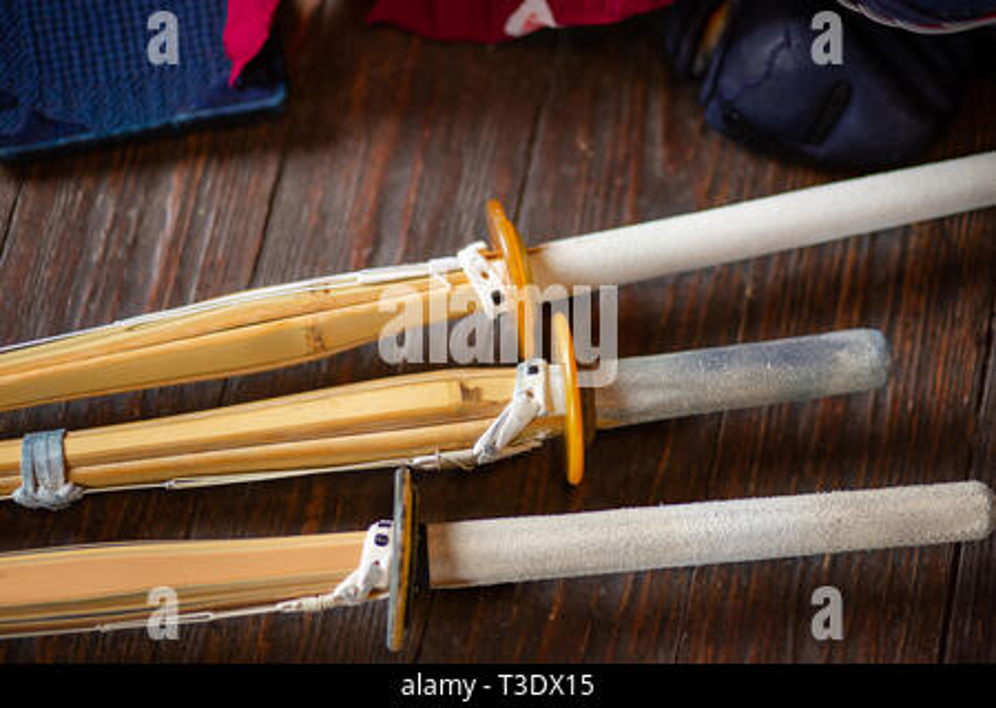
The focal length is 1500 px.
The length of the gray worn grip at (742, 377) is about 14.7 cm.
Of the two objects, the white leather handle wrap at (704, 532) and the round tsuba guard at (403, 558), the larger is the white leather handle wrap.
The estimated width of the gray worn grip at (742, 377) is 3.0 cm.
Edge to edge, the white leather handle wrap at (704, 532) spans 2.8 cm.
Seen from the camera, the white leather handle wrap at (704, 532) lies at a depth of 72.6 cm.
